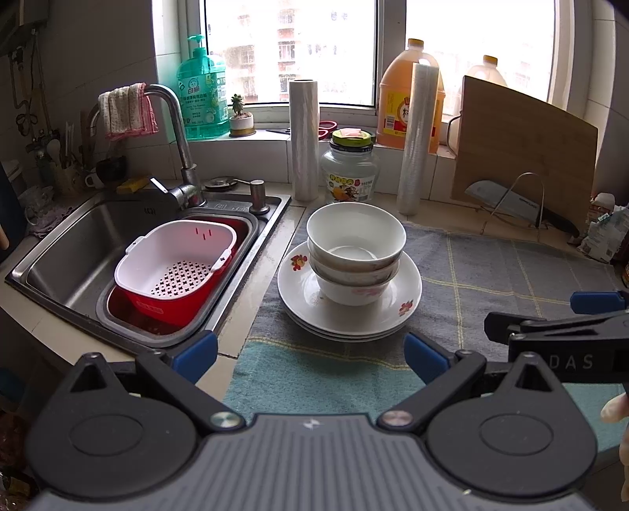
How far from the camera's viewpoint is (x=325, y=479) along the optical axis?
0.040m

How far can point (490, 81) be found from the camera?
0.404 metres

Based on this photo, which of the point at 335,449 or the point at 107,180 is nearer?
the point at 335,449

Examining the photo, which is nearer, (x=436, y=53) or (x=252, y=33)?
(x=436, y=53)

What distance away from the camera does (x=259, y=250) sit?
1.551ft

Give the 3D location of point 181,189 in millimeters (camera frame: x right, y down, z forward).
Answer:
(-273, -156, 562)

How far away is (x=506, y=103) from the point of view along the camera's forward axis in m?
0.412

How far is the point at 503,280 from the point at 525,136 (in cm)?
29.9

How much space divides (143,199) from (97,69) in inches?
17.73

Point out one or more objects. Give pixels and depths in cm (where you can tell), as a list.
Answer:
- tap (177, 130): 50.3 cm
- steel sink (70, 235): 60.7 cm
- glass jar (349, 168)
- red basin (172, 267): 55.1 cm

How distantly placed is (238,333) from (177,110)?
1.452 ft

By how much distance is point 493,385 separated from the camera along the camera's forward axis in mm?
76

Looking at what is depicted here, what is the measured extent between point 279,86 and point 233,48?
0.582 feet

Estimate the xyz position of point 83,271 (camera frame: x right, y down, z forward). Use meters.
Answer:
(-0.647, 0.021, 0.650)

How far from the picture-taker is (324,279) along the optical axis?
32.2 centimetres

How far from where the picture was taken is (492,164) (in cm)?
46.5

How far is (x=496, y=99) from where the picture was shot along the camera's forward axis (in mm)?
415

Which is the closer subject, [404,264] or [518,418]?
[518,418]
